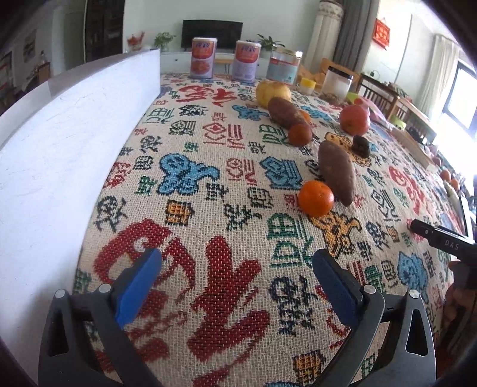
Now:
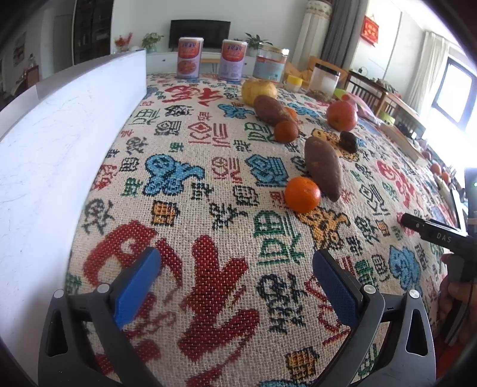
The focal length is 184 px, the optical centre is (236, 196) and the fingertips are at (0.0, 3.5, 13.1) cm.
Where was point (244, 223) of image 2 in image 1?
[258, 225]
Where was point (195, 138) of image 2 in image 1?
[209, 138]
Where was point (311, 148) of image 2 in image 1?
[325, 152]
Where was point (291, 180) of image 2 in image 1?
[305, 183]
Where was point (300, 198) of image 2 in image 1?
[313, 202]
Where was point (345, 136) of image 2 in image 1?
[358, 140]
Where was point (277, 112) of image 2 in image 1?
[292, 115]
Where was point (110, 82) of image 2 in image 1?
[125, 80]
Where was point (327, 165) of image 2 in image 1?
[341, 169]
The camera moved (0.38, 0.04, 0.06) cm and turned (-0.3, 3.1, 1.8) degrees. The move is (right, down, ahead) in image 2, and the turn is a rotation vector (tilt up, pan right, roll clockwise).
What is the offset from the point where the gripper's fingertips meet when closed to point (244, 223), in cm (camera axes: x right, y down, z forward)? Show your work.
Match in image 1: (258, 225)
Lens distortion: small
With the camera's turn undone = (258, 225) rotated by (0.3, -3.1, -1.8) degrees = (249, 223)
Parallax in x = 249 - 244 = 5 px, too small to triangulate
Depth ≈ 13.9 cm
Right of the camera = (x - centre x) · depth / focal length = (244 - 236) · 13.9 / 184 = 0.6 cm
Down from the camera = (y - centre y) · depth / focal length = (223 - 196) · 13.9 / 184 = 2.0 cm
Offset = (right, down, depth) - fingertips = (0.6, 2.0, 13.9) - (0.0, 3.5, 13.1) = (0.6, -1.5, 0.8) cm
Between the fingers? maybe
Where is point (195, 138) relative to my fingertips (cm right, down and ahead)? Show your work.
Match in image 1: (209, 138)
Lens distortion: small
With the camera's turn undone = (209, 138) rotated by (0.3, -3.1, -1.8) degrees = (197, 137)
Parallax in x = 197 - 195 = 2 px, too small to triangulate
Depth ≈ 20.4 cm
Right of the camera ≈ -4.8 cm
Down from the camera ≈ -6.8 cm
Offset = (right, down, depth) - fingertips = (-4.8, -6.8, 20.4) - (0.0, 3.5, 13.1) = (-4.8, -10.3, 7.3) cm
Between the fingers? no
